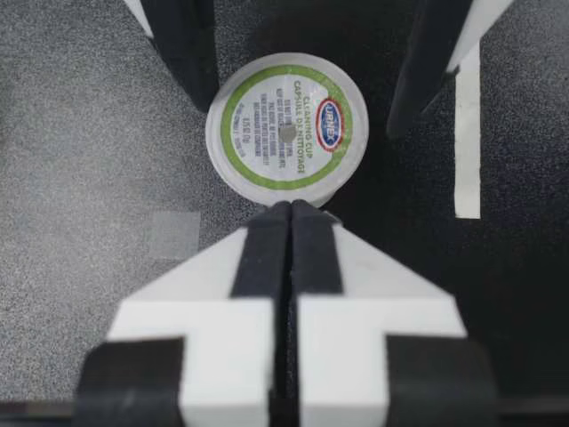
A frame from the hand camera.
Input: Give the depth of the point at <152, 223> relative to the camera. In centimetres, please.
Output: 20.9
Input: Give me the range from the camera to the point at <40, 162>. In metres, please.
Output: 0.219
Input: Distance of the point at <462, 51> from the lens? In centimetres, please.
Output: 13.7
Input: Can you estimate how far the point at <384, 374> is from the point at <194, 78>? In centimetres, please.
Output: 12.7
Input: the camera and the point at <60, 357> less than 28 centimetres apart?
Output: Yes
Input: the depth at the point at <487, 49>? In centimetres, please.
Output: 21.3
